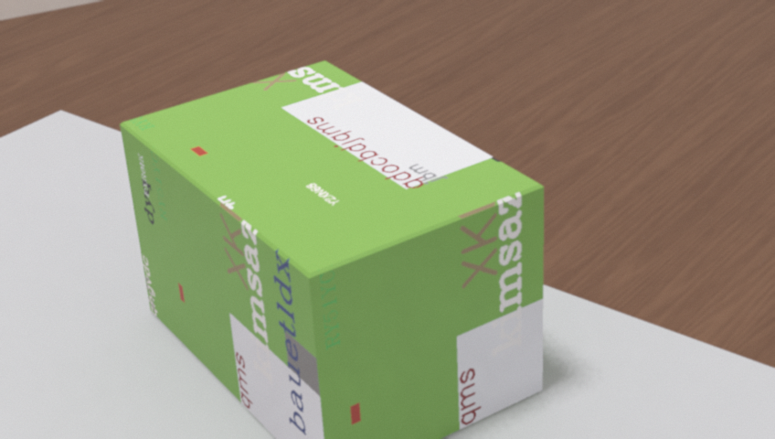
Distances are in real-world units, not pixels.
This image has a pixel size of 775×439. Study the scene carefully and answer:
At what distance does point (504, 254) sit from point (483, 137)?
2.323 meters

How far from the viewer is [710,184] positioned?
246.8cm

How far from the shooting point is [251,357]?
1.262 feet

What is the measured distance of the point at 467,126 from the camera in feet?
8.950

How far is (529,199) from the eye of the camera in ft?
1.205

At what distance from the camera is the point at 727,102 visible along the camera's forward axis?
2762 mm

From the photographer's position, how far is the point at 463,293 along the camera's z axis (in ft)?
1.204

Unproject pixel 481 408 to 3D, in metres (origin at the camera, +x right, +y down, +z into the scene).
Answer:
(0.027, 0.054, 0.390)

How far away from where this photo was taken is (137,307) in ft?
1.492

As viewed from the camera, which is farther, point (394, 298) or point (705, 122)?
point (705, 122)

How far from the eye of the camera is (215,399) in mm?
408

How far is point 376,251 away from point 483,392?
0.224ft

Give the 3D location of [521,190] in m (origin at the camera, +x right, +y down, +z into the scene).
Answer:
(0.036, -0.008, 0.366)

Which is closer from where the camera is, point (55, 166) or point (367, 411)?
point (367, 411)

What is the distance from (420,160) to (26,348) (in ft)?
0.488

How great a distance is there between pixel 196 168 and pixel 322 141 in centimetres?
3.8
